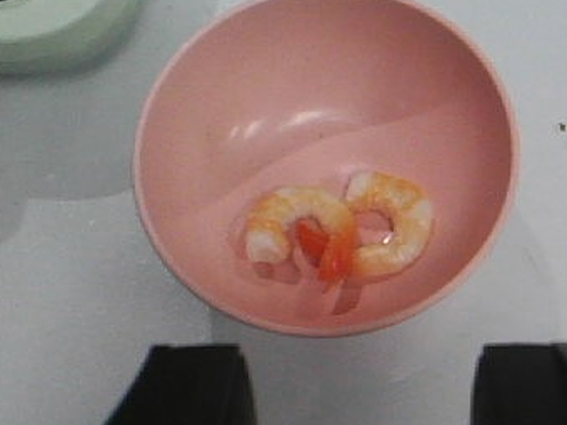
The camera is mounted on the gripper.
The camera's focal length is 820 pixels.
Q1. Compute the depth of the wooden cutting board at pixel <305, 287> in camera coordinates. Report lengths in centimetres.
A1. I don't see any wooden cutting board in this image.

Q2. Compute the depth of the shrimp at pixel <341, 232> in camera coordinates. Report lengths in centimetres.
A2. 31.8 cm

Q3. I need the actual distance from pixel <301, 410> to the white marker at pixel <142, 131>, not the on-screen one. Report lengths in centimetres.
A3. I can't answer that: there isn't a white marker in the photo.

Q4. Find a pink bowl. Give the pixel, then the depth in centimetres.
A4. <324, 82>, 33.6 cm

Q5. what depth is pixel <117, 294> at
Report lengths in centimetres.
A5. 34.0 cm

